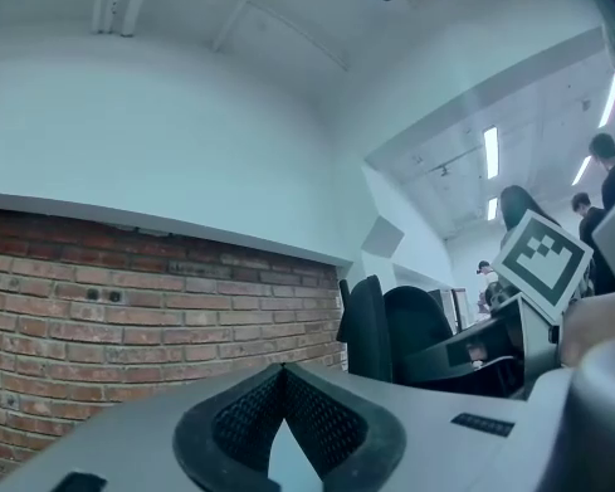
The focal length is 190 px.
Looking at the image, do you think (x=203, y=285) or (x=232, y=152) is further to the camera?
(x=232, y=152)

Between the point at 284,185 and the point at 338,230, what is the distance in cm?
42.0

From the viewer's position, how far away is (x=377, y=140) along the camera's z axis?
1.273 m

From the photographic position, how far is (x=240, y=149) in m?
0.849

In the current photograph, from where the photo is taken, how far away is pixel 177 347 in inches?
18.54

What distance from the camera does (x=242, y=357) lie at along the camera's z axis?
1.980ft

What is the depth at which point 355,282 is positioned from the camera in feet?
3.623

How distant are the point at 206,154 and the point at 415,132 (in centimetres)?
129.4

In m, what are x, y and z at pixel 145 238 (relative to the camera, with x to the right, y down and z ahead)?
(-0.560, -0.042, 0.528)

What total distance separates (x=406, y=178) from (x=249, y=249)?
262.4cm

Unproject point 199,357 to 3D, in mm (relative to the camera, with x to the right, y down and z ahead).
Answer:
(-357, 370, 503)

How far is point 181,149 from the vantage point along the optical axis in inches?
24.75

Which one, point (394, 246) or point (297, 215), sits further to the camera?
point (394, 246)

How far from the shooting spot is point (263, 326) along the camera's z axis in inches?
28.26

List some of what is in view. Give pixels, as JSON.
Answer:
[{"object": "case", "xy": [408, 326]}]

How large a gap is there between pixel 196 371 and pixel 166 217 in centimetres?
51.8

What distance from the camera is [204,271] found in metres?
0.639

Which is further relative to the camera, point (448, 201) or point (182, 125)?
point (448, 201)
